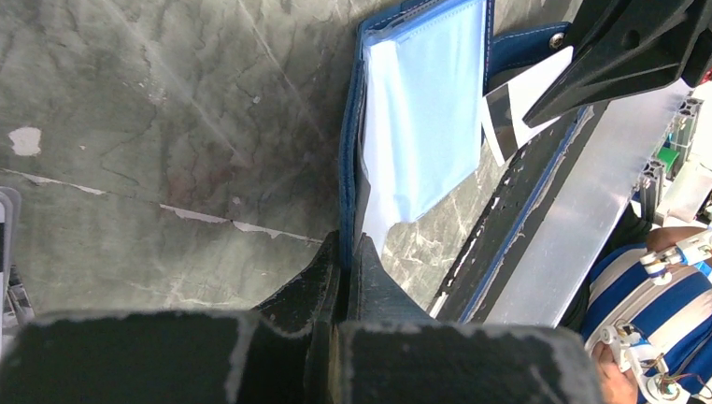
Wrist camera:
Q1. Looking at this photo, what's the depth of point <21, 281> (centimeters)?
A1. about 11.0 centimeters

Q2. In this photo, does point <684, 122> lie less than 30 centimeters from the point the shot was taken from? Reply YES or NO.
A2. NO

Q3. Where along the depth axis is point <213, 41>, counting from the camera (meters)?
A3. about 0.115 meters

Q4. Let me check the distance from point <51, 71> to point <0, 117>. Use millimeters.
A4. about 15 millimeters

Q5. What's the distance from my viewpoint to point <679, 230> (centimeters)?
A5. about 89.2 centimeters

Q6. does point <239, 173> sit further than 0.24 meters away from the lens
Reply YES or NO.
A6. NO

